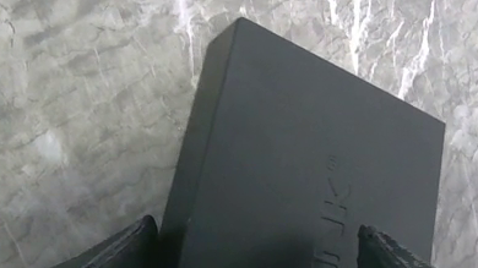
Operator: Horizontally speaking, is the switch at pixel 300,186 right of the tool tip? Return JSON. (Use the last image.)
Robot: {"estimate": true}
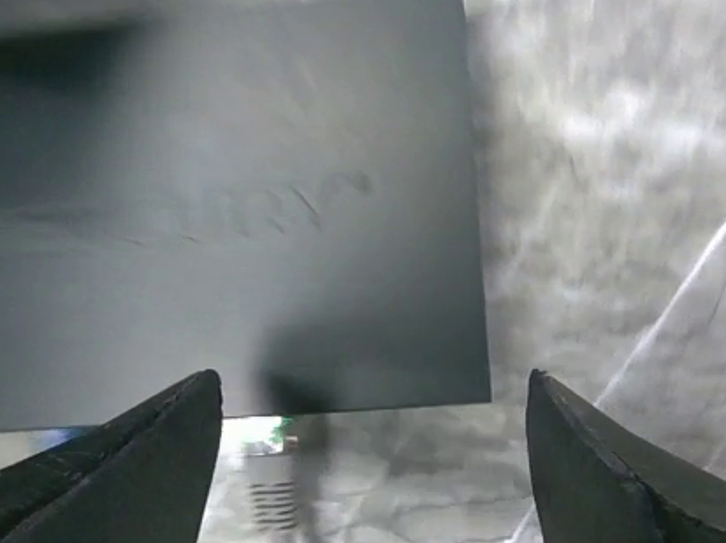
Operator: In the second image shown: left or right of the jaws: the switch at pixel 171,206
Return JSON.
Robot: {"estimate": "left"}
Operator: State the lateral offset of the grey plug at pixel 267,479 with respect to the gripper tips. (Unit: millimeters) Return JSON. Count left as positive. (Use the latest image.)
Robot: {"left_mm": 31}
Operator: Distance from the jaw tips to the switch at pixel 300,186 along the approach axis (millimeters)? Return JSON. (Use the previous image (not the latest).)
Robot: {"estimate_mm": 13}
